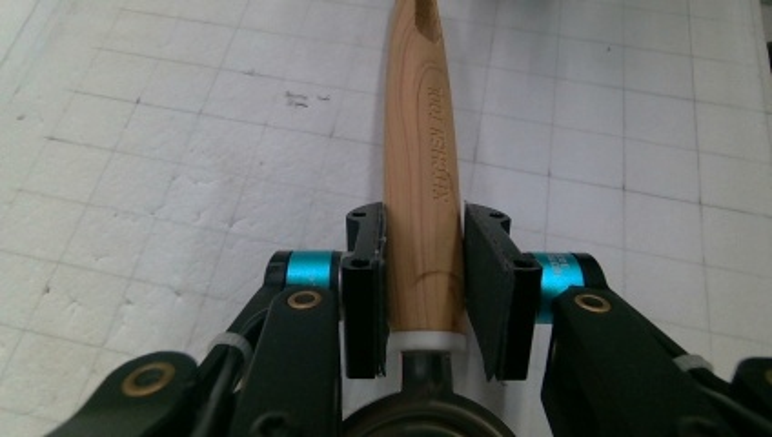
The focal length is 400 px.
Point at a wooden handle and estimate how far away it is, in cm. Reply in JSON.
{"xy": [425, 261], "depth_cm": 8.9}
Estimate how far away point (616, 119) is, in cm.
13.4
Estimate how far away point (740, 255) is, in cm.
11.8
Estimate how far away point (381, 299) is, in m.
0.07
